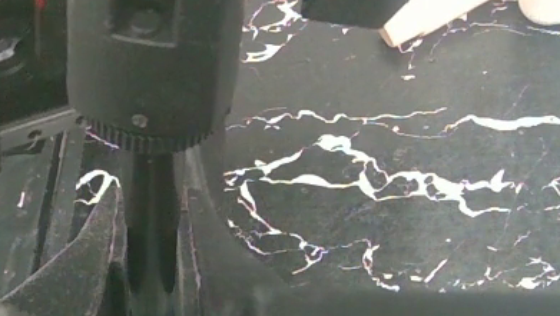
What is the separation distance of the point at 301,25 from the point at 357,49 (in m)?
0.05

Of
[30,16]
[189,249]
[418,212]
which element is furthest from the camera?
[418,212]

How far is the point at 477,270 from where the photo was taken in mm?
363

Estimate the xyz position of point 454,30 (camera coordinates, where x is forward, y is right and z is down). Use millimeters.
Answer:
(422, 110, -83)

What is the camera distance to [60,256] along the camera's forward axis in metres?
0.09

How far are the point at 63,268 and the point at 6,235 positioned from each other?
38.9 cm

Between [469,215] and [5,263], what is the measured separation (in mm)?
311

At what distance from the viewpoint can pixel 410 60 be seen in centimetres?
42.1

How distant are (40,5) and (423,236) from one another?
0.873ft

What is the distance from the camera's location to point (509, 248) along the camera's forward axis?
1.195ft

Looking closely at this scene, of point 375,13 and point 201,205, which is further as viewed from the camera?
point 201,205

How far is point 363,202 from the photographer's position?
391mm

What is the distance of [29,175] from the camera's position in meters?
0.45

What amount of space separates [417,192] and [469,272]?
0.05 m

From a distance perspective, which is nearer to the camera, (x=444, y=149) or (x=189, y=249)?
(x=189, y=249)

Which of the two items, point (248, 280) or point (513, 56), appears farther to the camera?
point (513, 56)

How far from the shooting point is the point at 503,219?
1.218ft

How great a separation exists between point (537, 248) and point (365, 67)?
148 millimetres

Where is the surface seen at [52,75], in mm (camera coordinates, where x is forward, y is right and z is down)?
(210, -81, -29)

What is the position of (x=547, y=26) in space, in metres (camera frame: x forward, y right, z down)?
(0.410, 0.161, -0.082)

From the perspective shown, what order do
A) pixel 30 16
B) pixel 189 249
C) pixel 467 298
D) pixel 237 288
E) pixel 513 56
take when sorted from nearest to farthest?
pixel 467 298, pixel 237 288, pixel 189 249, pixel 30 16, pixel 513 56

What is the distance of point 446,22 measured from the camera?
0.41 m

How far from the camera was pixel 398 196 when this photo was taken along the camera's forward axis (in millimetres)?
387
